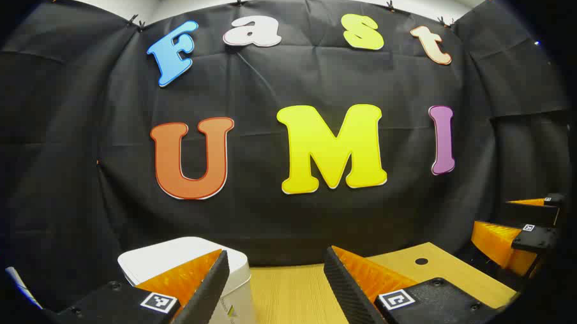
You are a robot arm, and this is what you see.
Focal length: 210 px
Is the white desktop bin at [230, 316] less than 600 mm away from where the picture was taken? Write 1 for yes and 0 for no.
1
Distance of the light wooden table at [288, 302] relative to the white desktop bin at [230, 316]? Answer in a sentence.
The white desktop bin at [230, 316] and the light wooden table at [288, 302] sit about 287 mm from each other.
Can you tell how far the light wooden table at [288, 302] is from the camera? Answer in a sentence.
The distance from the camera to the light wooden table at [288, 302] is 455 mm.
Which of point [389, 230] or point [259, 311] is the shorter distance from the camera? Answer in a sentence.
Checking point [389, 230] against point [259, 311], the one with less depth is point [259, 311].
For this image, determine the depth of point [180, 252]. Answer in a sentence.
From the look of it, point [180, 252] is 301 mm from the camera.
